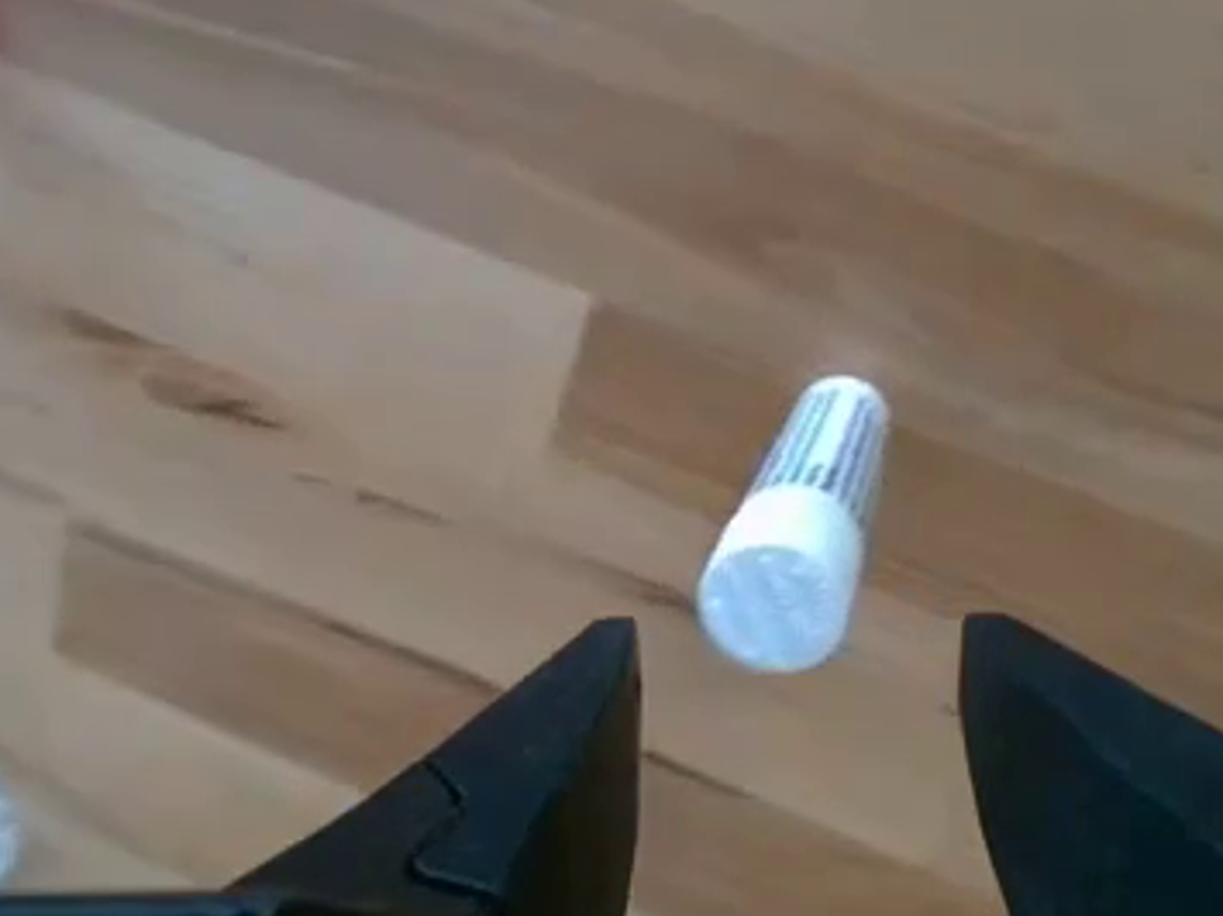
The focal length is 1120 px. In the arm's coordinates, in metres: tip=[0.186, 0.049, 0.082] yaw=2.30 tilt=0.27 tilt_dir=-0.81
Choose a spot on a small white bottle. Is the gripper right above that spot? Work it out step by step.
Small white bottle: pixel (797, 525)
Spot straight below the gripper: (854, 568)
Gap right in the image ≈ -0.007 m
Gap up in the image ≈ 0.004 m
Image right, in the arm's axes = (cos(yaw), sin(yaw)) = (cos(2.30), sin(2.30)) = (-0.666, 0.746)
Image up, in the arm's axes = (-sin(yaw), cos(yaw)) = (-0.746, -0.666)
Move = gap right · image right + gap up · image up = -0.007 · (-0.666, 0.746) + 0.004 · (-0.746, -0.666) = (0.002, -0.008) m
Goal = tip + move = (0.186, 0.049) + (0.002, -0.008) = (0.188, 0.041) m
Distance to move = √(0.002² + (-0.008)²) = 0.008 m
Lined up (within 0.02 m)? 0.008 < 0.02, so yes
